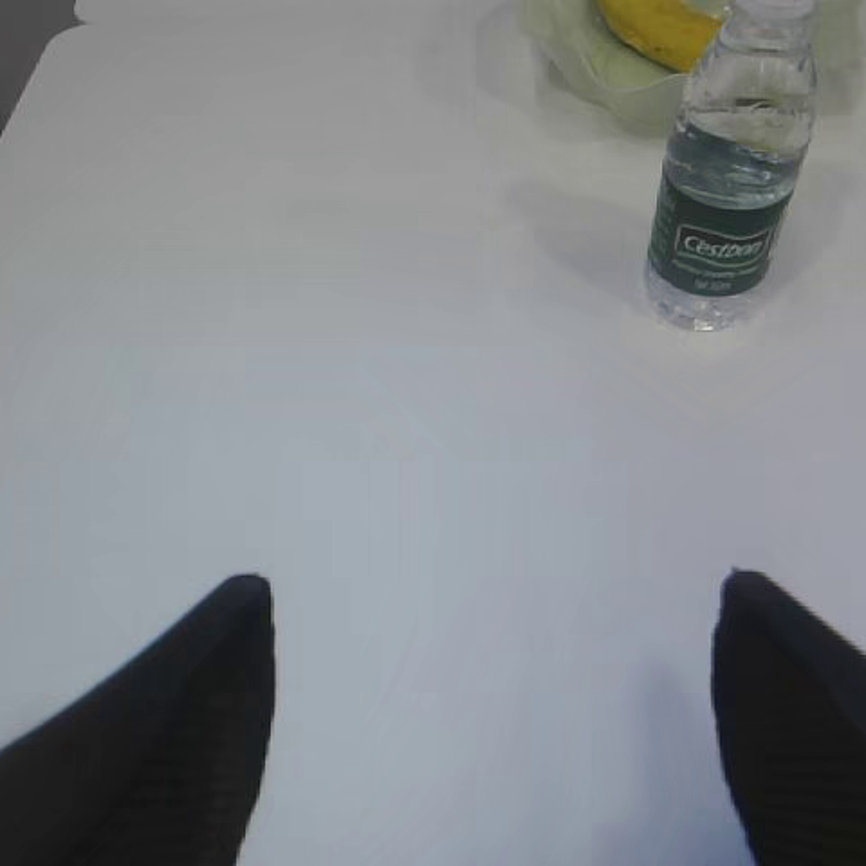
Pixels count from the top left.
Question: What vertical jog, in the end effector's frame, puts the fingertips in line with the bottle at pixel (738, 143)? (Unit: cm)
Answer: 4.1 up

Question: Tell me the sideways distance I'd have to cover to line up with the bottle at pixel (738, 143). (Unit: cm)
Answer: 10.3 right

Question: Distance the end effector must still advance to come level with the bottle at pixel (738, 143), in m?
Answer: 0.277

